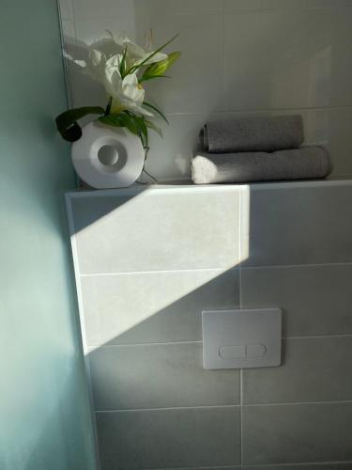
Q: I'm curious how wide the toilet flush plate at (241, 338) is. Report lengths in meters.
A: 0.246m
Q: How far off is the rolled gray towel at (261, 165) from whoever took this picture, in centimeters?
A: 193.9cm
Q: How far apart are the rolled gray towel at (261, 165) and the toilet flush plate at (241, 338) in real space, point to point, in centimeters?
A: 54.7cm
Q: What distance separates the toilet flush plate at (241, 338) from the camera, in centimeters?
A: 204.1cm
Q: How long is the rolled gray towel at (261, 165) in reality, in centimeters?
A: 41.7cm
